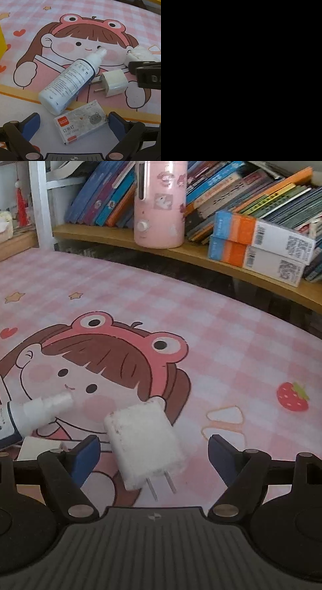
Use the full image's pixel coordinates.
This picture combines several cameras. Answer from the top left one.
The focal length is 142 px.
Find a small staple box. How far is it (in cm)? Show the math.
Position in the image: (81, 121)
Endpoints: (59, 132), (104, 111)
Size in pixels = √((104 - 59)² + (132 - 111)²) = 50 px
Real size ≈ 5.4 cm
Depth = focal length × real size / size in pixels = 142 × 5.4 / 50 = 15.3 cm
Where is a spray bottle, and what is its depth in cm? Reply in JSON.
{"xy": [70, 80], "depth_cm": 15.7}
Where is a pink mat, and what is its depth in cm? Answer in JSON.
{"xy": [112, 12], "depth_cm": 31.8}
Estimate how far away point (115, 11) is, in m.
0.322
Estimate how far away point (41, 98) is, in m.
0.152
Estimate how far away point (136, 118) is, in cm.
16.7
